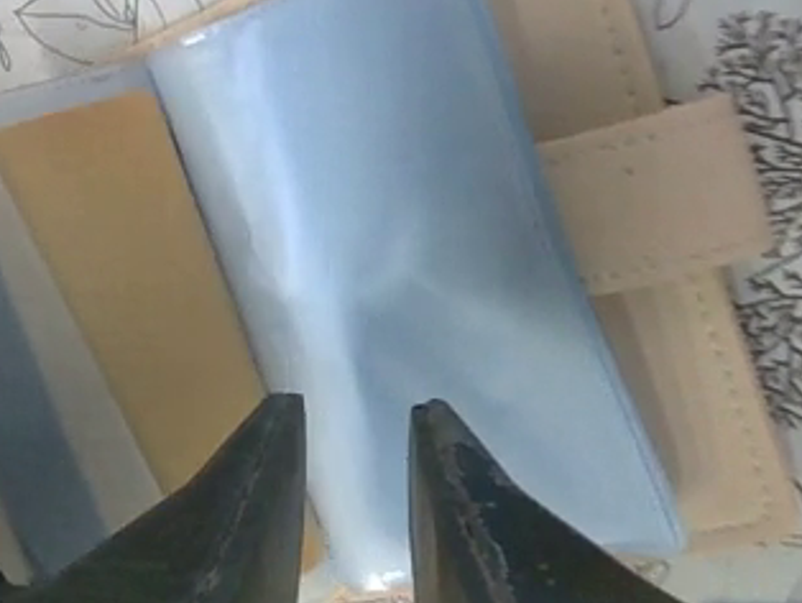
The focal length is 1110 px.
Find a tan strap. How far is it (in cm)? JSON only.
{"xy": [655, 175], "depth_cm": 15.7}
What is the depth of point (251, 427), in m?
0.13
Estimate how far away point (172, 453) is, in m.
0.18
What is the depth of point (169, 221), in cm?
18.1
